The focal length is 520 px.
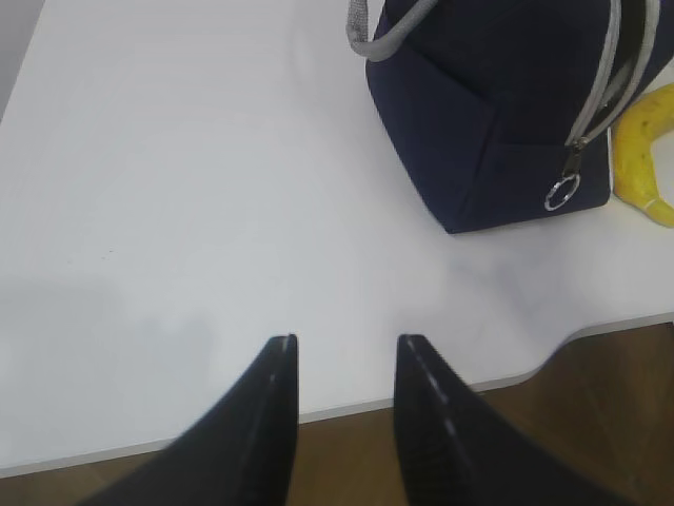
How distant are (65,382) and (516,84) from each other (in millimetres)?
355

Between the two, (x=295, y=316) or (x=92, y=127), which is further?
(x=92, y=127)

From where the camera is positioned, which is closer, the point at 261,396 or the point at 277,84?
the point at 261,396

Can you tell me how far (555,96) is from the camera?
30.7cm

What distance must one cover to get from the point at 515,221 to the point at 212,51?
1.293 ft

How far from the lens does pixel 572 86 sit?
0.30m

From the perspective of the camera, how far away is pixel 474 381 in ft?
1.17

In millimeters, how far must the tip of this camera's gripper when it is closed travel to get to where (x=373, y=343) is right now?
260

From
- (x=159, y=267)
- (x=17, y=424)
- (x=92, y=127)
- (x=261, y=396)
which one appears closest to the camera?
(x=261, y=396)

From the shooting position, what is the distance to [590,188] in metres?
0.39

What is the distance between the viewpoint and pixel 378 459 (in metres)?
0.35

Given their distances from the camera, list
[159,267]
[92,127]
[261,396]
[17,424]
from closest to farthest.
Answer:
1. [261,396]
2. [17,424]
3. [159,267]
4. [92,127]

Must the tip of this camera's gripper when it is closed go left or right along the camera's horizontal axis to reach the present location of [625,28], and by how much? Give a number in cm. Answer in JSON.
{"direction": "right", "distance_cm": 14.9}

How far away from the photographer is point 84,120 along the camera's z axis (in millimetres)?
524

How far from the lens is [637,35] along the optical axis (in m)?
0.28

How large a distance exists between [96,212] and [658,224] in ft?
1.55

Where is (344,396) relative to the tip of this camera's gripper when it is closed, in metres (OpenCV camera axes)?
(0.003, 0.078, 0.232)

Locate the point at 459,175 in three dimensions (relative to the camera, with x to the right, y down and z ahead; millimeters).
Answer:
(90, -44, 382)

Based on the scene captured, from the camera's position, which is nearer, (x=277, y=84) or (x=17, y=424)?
(x=17, y=424)

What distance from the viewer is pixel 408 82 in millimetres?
373

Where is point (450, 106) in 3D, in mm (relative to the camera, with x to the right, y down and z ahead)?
(75, -85, 345)

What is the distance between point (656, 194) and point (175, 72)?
48.1 centimetres

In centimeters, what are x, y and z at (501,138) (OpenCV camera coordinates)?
(10.8, -6.3, 34.0)

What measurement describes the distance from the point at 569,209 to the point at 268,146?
0.27 metres

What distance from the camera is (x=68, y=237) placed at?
437mm

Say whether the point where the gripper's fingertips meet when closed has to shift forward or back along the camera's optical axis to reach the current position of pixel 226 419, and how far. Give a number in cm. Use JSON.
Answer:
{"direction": "back", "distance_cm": 3.9}

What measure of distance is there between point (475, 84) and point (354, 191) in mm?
166
